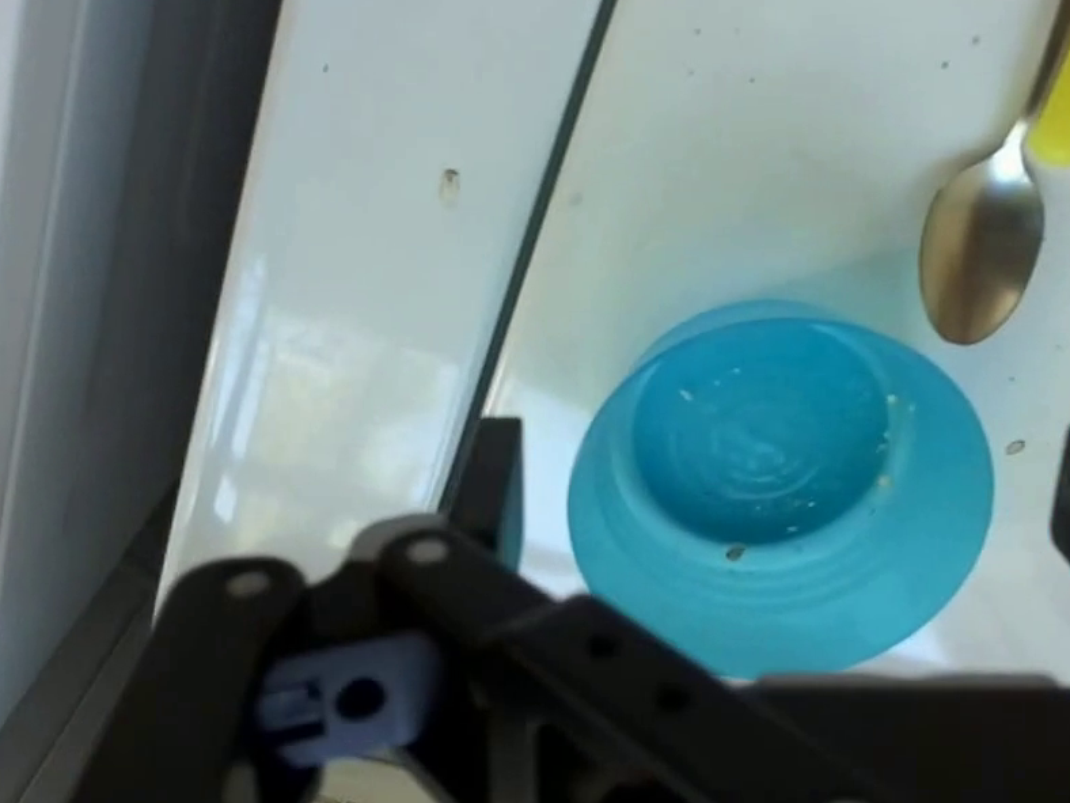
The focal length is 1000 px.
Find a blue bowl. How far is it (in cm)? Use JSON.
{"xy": [781, 495], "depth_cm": 33.0}
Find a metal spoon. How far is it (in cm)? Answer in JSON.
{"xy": [986, 209], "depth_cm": 28.0}
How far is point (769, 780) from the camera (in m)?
0.073
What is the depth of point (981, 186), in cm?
28.1
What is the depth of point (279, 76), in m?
0.279
